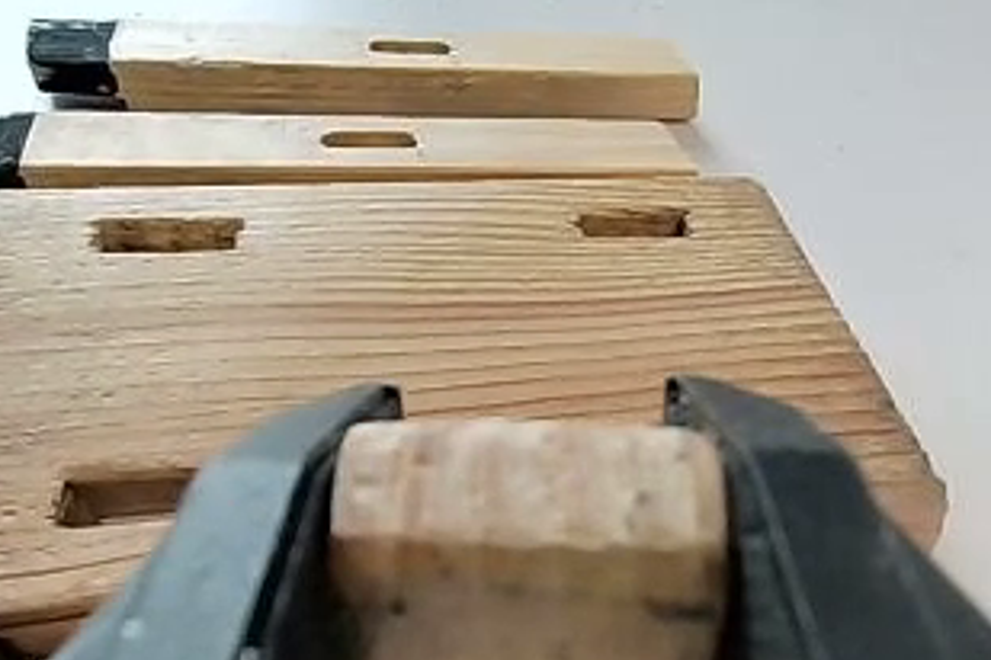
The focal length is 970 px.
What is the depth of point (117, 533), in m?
0.20
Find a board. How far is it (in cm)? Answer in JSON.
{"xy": [171, 68], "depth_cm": 33.3}
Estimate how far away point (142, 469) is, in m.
0.21
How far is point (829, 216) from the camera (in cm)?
35.0
